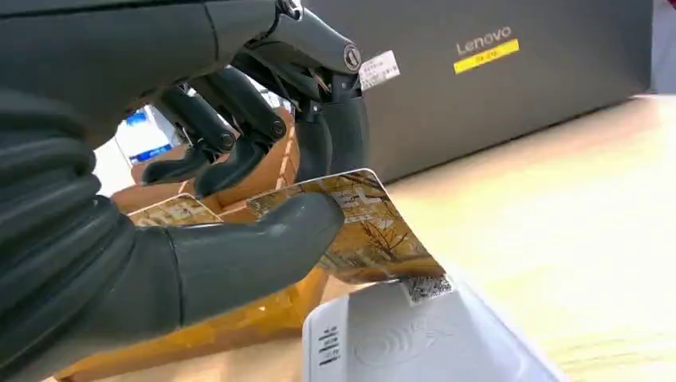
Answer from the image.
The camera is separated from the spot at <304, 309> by 0.21 m.
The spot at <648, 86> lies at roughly 0.40 m from the camera.
